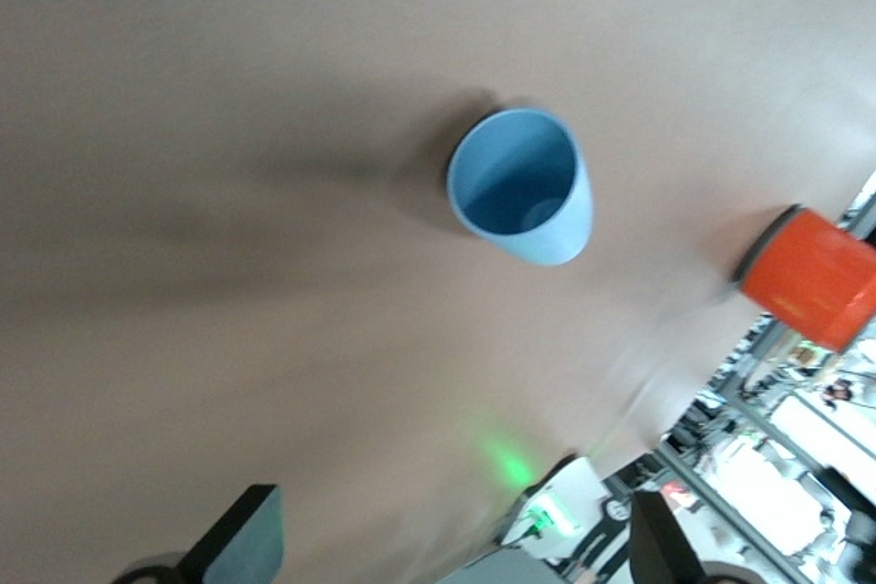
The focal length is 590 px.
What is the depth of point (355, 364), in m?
0.420
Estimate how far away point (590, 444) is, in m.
1.075
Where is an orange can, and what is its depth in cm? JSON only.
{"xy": [811, 272], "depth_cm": 93.2}
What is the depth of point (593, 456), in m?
1.163
